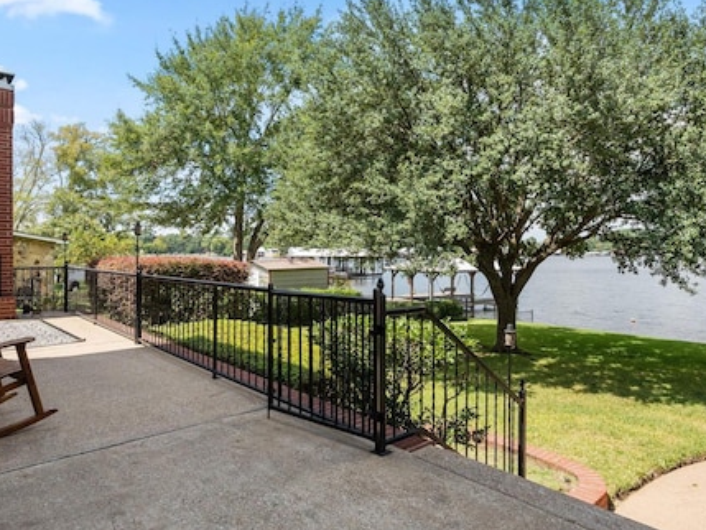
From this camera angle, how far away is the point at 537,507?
7.73 ft

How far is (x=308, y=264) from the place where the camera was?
66.2 feet

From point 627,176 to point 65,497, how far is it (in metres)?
8.79

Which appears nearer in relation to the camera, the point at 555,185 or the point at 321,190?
the point at 555,185

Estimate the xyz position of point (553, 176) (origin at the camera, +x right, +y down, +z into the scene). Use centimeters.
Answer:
(345, -152, 812)

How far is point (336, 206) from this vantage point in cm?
1048

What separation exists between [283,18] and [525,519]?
20467 mm

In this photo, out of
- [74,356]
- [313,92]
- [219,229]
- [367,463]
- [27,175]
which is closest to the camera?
[367,463]

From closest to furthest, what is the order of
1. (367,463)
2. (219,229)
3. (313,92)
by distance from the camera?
1. (367,463)
2. (313,92)
3. (219,229)

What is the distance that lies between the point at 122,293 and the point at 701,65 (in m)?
11.5

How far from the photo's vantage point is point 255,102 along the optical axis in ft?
61.3

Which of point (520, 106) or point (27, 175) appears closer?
point (520, 106)

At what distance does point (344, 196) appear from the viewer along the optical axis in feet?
32.8

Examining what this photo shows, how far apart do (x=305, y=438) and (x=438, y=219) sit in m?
6.14

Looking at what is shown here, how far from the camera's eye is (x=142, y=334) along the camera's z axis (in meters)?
7.41

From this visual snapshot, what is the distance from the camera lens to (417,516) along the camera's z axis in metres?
2.29

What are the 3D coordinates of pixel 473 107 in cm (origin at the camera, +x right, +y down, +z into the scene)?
(223, -292, 871)

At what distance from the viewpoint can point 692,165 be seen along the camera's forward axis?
25.3 ft

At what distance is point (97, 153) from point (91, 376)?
23345 millimetres

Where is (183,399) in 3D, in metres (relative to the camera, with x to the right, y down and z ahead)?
(-1.46, 1.15, 4.18)

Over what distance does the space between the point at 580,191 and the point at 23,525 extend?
8.54 m

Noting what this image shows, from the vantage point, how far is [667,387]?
28.2 ft
